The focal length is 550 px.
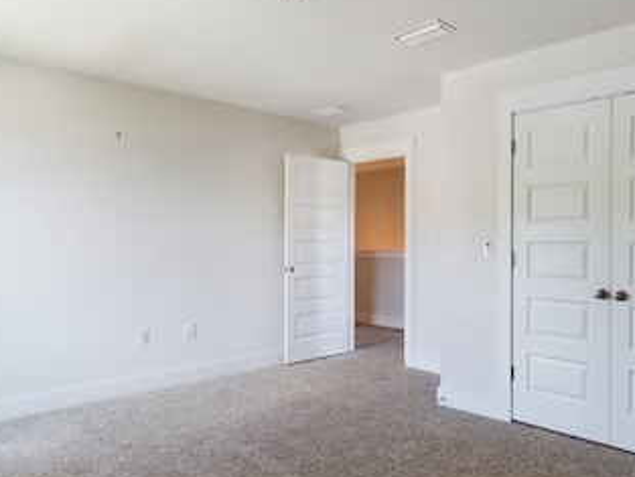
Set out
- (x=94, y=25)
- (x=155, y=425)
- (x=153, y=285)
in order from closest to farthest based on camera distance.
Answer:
(x=94, y=25) → (x=155, y=425) → (x=153, y=285)

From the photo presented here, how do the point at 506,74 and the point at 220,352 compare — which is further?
the point at 220,352

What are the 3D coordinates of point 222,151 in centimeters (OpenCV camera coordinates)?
(-87, -83, 506)

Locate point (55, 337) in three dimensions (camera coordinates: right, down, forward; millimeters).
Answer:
(-1900, 705, 4169)

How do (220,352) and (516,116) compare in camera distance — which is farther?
(220,352)

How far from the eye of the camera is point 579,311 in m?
3.40

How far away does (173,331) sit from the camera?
4.79m

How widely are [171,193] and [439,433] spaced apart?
286cm

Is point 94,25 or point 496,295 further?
point 496,295

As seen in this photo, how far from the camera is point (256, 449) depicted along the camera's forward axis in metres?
3.34

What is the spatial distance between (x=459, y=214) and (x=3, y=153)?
129 inches

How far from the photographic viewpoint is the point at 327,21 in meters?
3.08

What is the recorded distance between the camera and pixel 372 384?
471cm

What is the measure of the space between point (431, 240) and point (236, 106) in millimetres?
2246

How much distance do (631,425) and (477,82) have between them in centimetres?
242

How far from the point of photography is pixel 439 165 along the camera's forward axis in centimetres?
507

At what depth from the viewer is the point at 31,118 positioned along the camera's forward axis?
398cm

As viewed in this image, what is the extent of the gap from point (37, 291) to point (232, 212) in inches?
68.7

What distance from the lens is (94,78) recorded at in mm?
4265

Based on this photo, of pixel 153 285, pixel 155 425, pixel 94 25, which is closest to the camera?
pixel 94 25

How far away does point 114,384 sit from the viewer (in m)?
4.46

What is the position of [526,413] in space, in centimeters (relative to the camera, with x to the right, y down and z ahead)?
(141, 115, 369)

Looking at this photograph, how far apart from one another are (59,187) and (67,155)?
252mm
